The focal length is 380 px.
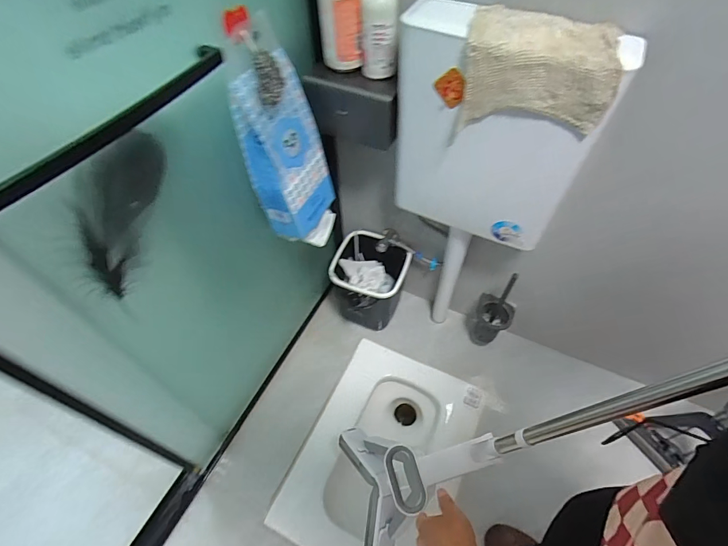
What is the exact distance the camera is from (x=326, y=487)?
1128 mm

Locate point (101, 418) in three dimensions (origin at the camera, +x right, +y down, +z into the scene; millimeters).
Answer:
(-460, 255, 685)

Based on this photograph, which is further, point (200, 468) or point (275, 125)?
point (200, 468)

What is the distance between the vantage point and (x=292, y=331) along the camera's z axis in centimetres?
134.2

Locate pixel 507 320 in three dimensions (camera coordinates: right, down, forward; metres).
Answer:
(0.466, 0.155, 1.232)

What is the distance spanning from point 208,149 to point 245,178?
13.1 cm

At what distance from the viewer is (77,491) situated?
1103mm

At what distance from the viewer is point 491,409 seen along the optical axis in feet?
4.030

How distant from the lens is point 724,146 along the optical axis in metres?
0.640

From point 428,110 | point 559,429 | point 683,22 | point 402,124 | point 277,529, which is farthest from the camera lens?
point 277,529

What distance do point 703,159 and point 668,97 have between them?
146 mm

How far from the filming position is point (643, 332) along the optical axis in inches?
36.98

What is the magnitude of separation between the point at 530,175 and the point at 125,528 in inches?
52.58

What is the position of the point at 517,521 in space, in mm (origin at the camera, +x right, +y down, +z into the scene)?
(409, 660, 1012)

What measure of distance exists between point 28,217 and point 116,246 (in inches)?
4.98

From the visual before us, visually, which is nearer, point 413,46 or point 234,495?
point 413,46

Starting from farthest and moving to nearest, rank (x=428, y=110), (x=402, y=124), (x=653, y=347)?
(x=653, y=347) > (x=402, y=124) > (x=428, y=110)

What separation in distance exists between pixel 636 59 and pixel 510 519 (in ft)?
3.542

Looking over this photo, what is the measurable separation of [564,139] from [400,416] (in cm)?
108.0

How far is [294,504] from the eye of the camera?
42.87 inches

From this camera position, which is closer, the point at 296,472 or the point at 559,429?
the point at 559,429

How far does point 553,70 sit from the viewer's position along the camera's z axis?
1.912 feet

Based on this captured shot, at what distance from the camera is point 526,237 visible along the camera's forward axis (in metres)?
0.874
